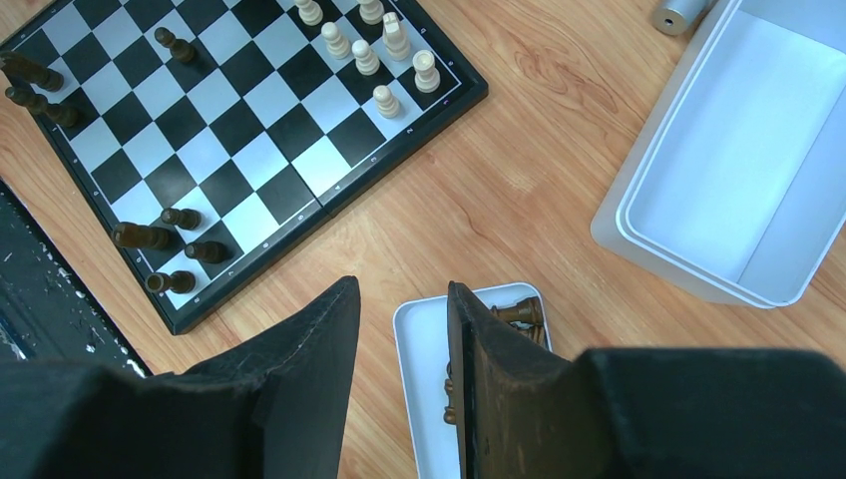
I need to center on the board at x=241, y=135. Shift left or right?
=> left
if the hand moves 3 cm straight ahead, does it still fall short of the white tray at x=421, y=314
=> yes
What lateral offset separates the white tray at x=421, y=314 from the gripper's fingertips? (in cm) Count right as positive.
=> 0.8
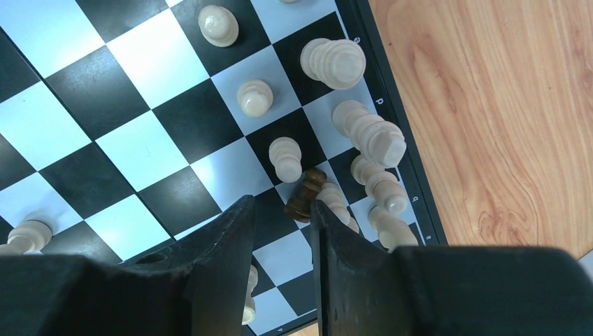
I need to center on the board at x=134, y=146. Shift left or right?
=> left
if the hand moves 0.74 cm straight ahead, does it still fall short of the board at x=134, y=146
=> yes
